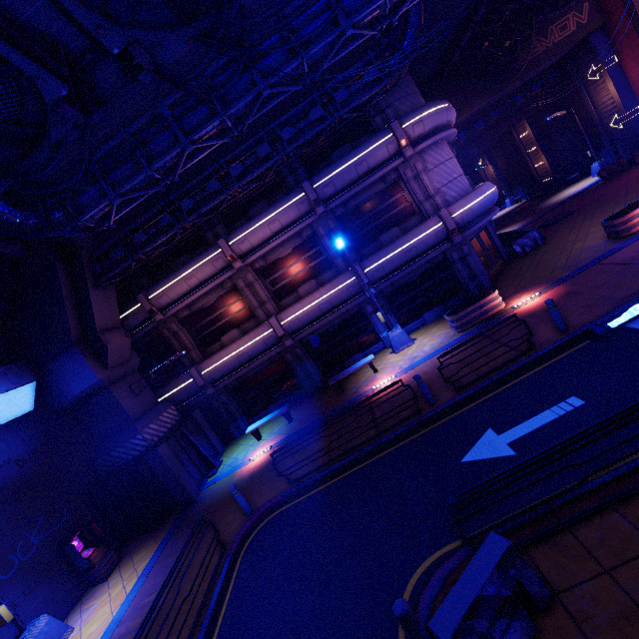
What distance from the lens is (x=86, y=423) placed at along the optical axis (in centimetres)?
1423

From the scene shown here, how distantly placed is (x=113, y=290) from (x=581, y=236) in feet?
74.7

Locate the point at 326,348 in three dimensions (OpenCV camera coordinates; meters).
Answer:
(0.41, 1.63, 17.70)

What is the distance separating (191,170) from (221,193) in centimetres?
329

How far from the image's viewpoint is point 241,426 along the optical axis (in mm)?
17953

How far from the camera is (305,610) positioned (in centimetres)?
629

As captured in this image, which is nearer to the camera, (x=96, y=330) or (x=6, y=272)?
(x=6, y=272)

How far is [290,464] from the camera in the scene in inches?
459

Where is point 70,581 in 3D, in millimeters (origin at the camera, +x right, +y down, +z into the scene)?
(-9015, 9485, 11562)

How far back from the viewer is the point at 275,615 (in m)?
6.57

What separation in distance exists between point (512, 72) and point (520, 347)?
74.4 ft

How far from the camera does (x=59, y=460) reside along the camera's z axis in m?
13.5

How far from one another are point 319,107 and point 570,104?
2692cm

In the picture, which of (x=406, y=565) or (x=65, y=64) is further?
(x=65, y=64)

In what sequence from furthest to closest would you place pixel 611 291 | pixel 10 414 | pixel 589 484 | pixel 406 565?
pixel 10 414 → pixel 611 291 → pixel 406 565 → pixel 589 484

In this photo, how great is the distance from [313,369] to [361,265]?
620cm

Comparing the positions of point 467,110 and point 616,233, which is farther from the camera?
point 467,110

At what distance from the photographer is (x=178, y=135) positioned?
334 inches

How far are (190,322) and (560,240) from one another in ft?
67.2

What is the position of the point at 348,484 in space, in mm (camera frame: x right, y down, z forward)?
(831, 4663, 9016)

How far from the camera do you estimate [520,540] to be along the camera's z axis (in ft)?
16.2

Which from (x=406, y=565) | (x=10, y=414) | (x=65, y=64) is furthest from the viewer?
(x=10, y=414)

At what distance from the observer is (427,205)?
15766mm
